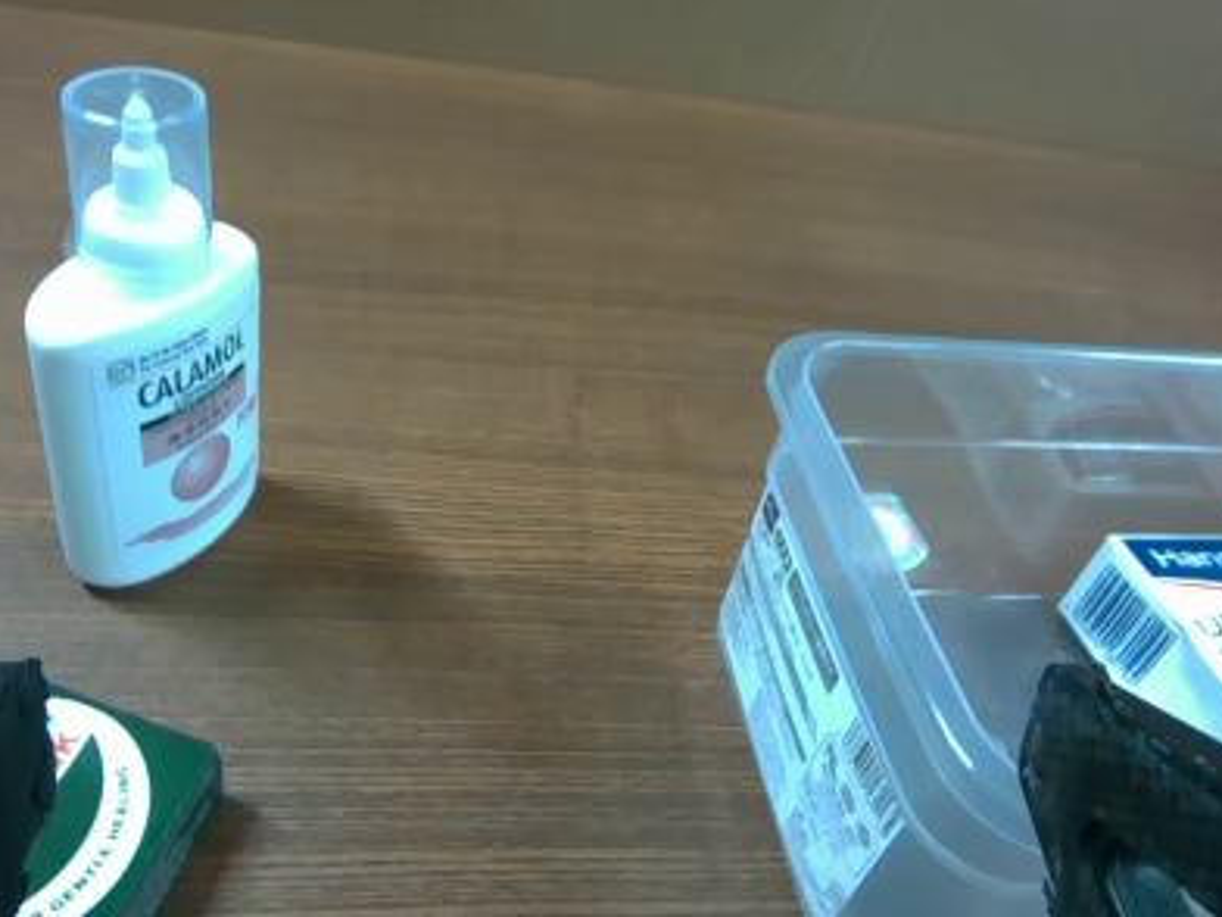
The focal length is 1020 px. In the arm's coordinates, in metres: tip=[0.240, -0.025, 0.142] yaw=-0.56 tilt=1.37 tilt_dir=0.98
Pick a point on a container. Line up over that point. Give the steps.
Container: pixel (974, 450)
Where the gripper would land: below the image
Error right in the image ≈ 0.137 m
Error up in the image ≈ 0.154 m
Image right, in the arm's axes = (cos(yaw), sin(yaw)) = (cos(-0.56), sin(-0.56)) = (0.847, -0.531)
Image up, in the arm's axes = (-sin(yaw), cos(yaw)) = (0.531, 0.847)
Move = error right × image right + error up × image up = 0.137 × (0.847, -0.531) + 0.154 × (0.531, 0.847) = (0.198, 0.058) m
New position = tip + move = (0.240, -0.025) + (0.198, 0.058) = (0.438, 0.033) m
Length of the move = √(0.198² + 0.058²) = 0.206 m
Lined up before the move (within 0.02 m)? 0.206 ≥ 0.02, so no
